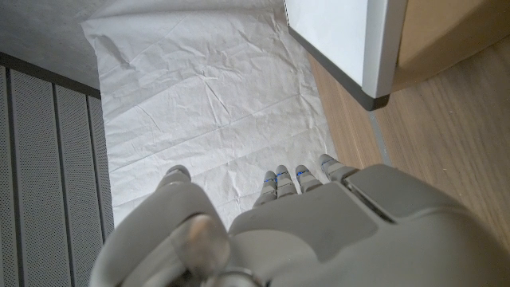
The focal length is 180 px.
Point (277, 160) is 18 cm above the floor.
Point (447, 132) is 0 cm above the floor.
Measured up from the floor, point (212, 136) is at 38 cm.
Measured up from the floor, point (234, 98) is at 27 cm.
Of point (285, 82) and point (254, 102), point (254, 102) is higher.
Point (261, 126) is 20 cm above the floor.
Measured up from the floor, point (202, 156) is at 43 cm.
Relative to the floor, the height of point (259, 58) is 15 cm.
